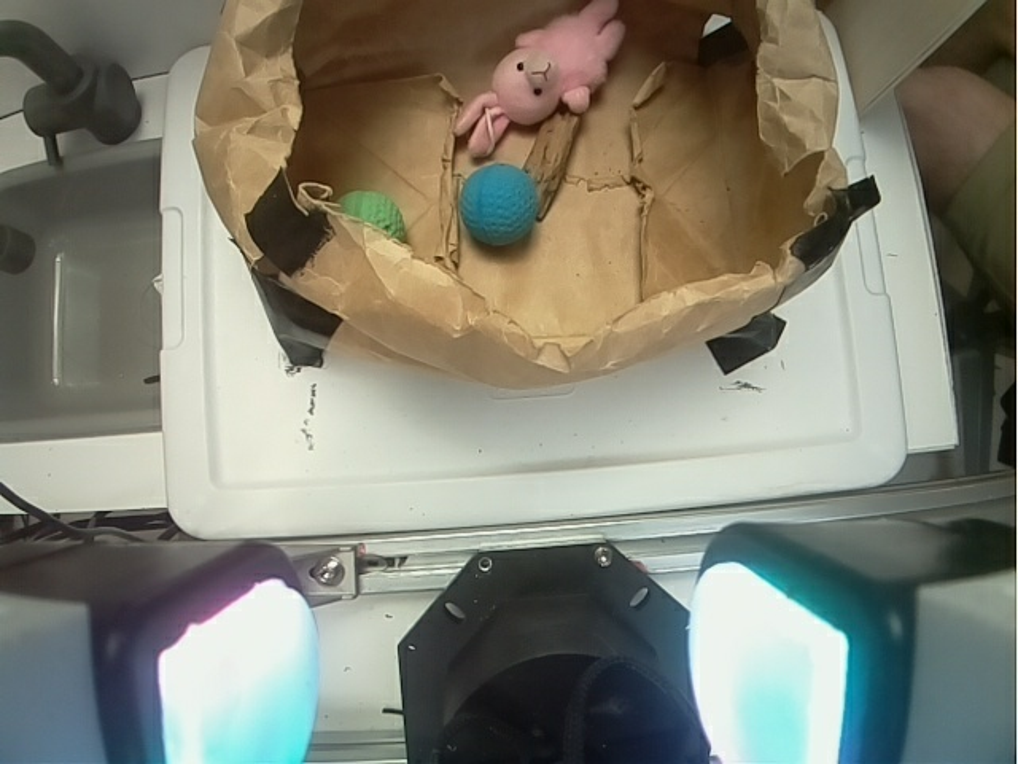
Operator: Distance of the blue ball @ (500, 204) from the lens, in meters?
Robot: 0.25 meters
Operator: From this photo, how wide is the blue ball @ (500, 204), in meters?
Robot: 0.04 meters
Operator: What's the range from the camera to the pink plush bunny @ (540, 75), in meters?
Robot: 0.25 meters
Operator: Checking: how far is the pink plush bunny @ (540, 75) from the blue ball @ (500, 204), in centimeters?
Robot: 7 centimeters
